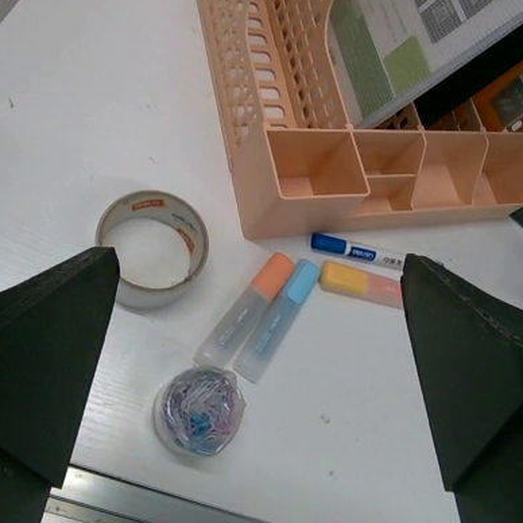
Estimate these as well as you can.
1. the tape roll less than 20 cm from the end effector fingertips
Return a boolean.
false
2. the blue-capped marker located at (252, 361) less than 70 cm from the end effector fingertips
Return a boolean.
true
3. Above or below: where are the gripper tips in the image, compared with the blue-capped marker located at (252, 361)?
above
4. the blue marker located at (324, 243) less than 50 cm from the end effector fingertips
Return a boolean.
true
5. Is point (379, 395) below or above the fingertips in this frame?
below
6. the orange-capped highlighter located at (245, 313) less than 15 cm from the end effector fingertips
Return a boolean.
false
